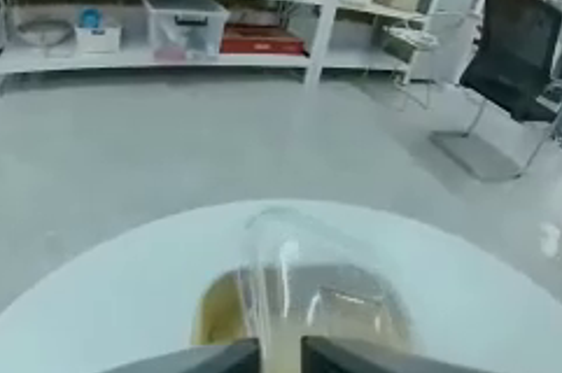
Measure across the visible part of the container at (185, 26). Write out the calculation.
True span ≈ 39.1 cm
Edge pixels: (150, 25), (225, 25)
Apparent span = 225 - 150 = 75 px
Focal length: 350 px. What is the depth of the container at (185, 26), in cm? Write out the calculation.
Depth = focal length · true span / apparent span = 350 · 39.1 / 75 = 182.5 cm
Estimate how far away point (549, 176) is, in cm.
205.6
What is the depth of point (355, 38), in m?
3.03
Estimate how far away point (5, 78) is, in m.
1.71
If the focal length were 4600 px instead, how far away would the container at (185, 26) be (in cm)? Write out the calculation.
Depth = focal length · true span / apparent span = 4600 · 39.1 / 75 = 2398.1 cm
